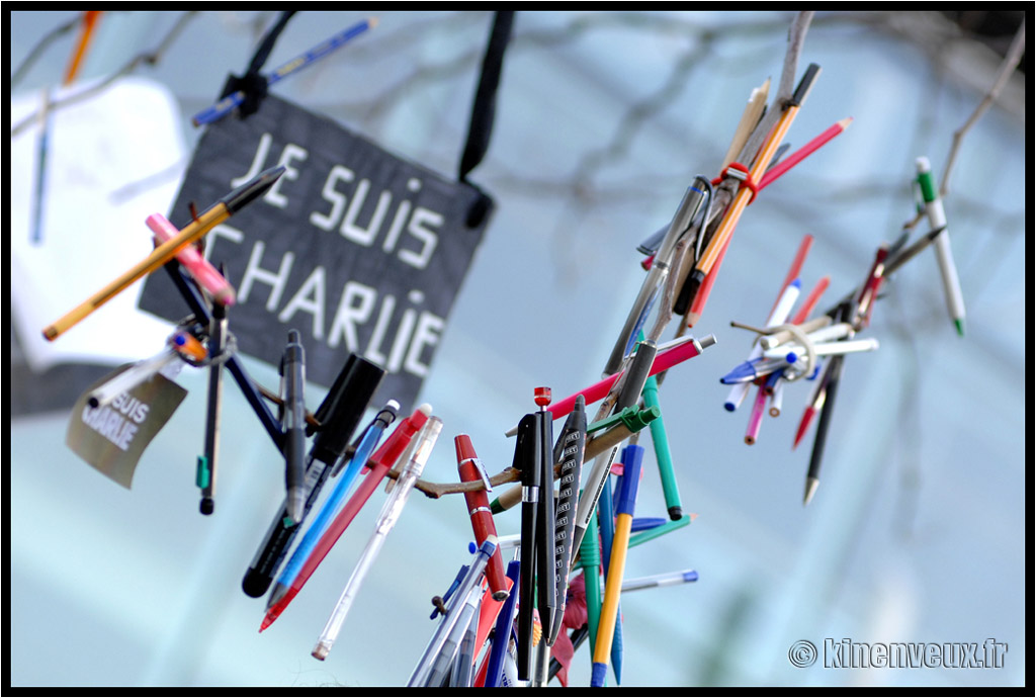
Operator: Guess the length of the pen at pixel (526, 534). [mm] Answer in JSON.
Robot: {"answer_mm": 136}
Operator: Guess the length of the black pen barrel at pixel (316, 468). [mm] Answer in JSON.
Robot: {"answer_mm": 129}
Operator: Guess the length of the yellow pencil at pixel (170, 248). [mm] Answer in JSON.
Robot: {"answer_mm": 137}
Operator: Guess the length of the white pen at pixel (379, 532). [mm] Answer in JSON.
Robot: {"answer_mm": 136}
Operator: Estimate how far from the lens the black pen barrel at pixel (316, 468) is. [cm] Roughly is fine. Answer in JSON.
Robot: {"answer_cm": 77}
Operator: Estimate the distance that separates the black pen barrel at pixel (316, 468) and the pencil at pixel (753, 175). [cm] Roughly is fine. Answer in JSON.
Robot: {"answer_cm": 31}
